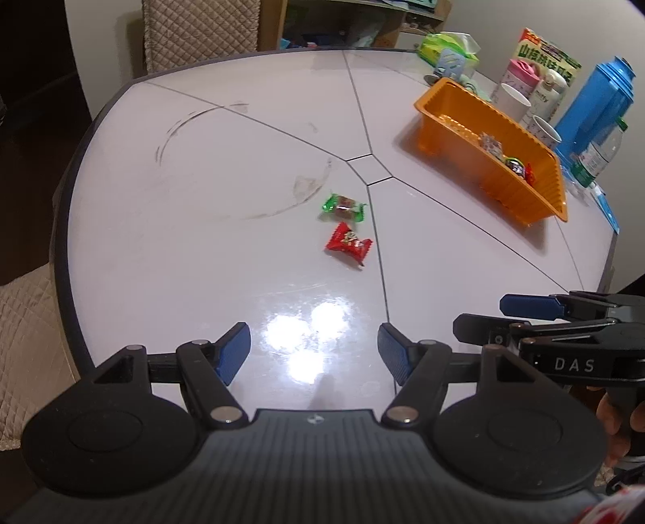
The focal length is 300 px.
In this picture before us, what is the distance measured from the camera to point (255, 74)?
45.3 cm

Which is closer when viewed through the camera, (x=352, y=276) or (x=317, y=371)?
(x=317, y=371)

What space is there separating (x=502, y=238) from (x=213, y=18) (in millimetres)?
1114

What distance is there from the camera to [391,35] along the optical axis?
1082 millimetres

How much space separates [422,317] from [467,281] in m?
0.080

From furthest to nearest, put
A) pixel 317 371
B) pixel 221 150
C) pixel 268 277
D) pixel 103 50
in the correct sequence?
pixel 103 50
pixel 221 150
pixel 268 277
pixel 317 371

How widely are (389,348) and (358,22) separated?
1.565 metres

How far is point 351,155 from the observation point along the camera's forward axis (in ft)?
1.229

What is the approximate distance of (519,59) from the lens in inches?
21.40

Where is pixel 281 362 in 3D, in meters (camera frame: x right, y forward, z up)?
(-0.026, 0.234, -0.088)

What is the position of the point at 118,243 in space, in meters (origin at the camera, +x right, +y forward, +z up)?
(-0.197, 0.257, 0.011)

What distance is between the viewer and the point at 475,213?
1.204ft

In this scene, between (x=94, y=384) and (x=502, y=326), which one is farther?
(x=502, y=326)

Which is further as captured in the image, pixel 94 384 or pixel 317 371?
pixel 317 371

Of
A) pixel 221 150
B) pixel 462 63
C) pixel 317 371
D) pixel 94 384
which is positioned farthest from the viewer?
pixel 462 63

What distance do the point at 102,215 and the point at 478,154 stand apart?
0.472 metres

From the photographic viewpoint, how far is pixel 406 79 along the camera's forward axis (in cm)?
55.4

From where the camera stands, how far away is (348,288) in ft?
0.914

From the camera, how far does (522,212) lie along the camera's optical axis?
37.0cm

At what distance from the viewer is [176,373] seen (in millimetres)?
87

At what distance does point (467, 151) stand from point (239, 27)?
0.994 meters

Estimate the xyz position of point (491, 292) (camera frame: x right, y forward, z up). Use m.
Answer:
(0.207, 0.307, -0.044)

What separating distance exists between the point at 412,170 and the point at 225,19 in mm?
966
